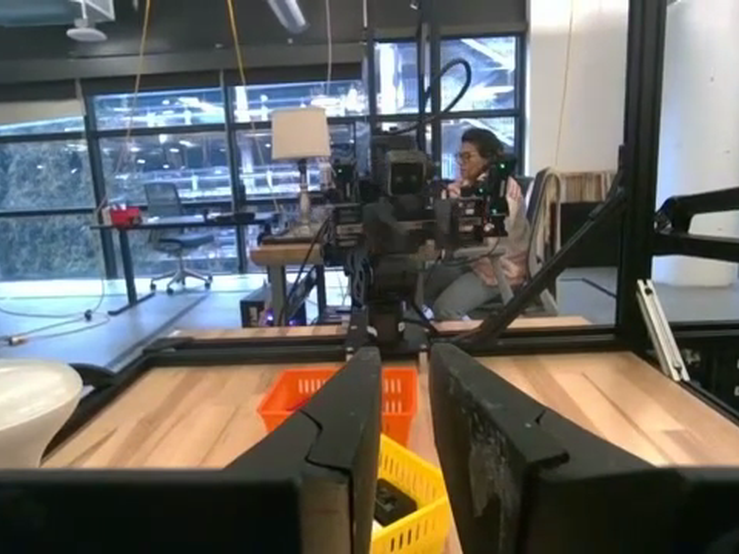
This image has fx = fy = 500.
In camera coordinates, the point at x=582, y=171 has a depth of 13.6 ft.
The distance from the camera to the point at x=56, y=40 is 13.7 ft.
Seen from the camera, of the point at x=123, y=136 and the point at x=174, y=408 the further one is the point at x=123, y=136.
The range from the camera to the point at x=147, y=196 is 14.2 ft.
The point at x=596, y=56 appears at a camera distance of 13.2 ft.
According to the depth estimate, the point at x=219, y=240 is 14.6 ft from the camera.
